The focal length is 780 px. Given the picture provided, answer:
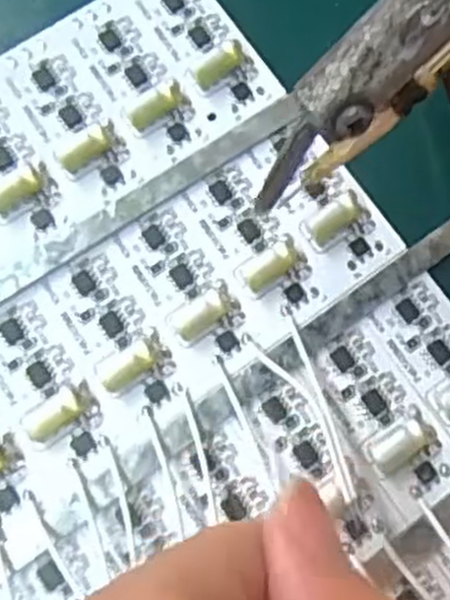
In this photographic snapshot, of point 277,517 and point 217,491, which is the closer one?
point 277,517

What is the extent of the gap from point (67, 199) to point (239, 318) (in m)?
0.048

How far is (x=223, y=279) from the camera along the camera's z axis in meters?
0.176

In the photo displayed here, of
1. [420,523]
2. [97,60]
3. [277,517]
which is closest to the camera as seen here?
[277,517]

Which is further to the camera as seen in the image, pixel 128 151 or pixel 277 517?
pixel 128 151

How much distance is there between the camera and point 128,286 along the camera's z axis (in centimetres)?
17.8

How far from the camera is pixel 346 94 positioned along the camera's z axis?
0.127m

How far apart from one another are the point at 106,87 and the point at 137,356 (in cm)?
6.5

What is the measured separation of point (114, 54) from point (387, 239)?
3.10 inches

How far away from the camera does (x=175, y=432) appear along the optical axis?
0.558ft

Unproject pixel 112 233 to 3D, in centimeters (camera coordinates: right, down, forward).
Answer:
(-2.4, -1.5, 17.8)

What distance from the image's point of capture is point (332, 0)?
0.189 m

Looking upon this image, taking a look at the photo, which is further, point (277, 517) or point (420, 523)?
point (420, 523)

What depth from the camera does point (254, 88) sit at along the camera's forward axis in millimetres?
183

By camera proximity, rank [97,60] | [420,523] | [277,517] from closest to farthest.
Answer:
1. [277,517]
2. [420,523]
3. [97,60]

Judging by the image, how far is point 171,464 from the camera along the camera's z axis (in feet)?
0.557

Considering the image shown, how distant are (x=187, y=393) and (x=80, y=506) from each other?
0.100ft

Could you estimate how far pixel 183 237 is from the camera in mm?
178

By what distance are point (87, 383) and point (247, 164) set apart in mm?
60

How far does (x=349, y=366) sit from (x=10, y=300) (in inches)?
2.95

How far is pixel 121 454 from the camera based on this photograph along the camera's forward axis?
17.1 centimetres

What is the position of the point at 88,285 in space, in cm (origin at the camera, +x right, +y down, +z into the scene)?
(-2.9, -0.4, 17.8)

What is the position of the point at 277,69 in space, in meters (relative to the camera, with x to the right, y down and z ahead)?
(0.013, -0.056, 0.184)
